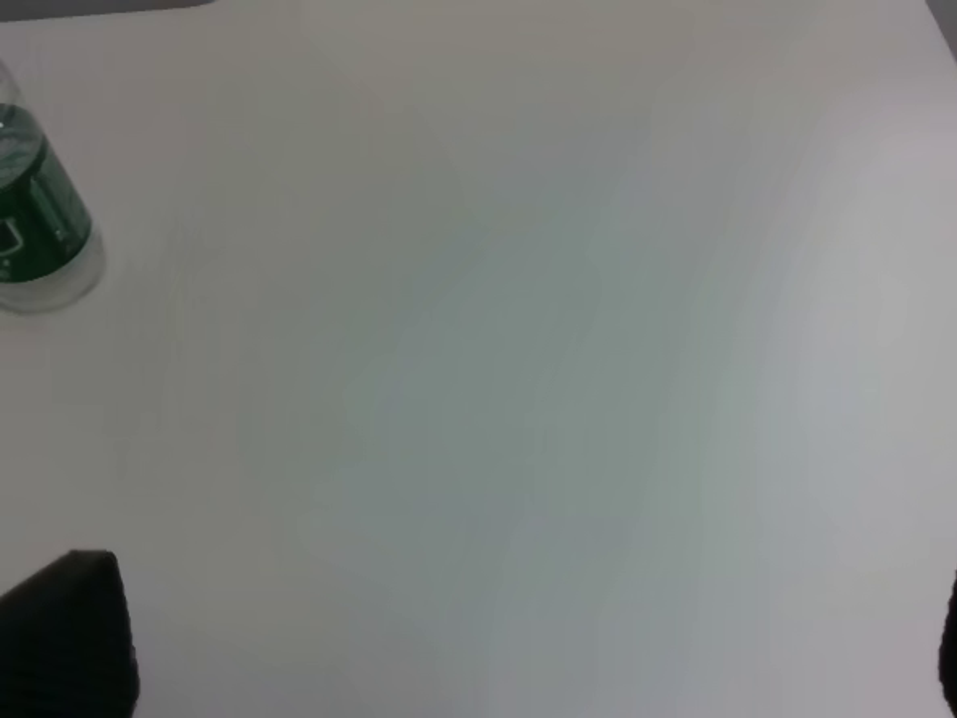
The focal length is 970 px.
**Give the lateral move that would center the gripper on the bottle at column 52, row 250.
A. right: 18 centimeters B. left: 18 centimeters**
B. left: 18 centimeters

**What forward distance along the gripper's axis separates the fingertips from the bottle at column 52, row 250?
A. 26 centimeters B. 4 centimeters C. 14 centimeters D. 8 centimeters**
A. 26 centimeters

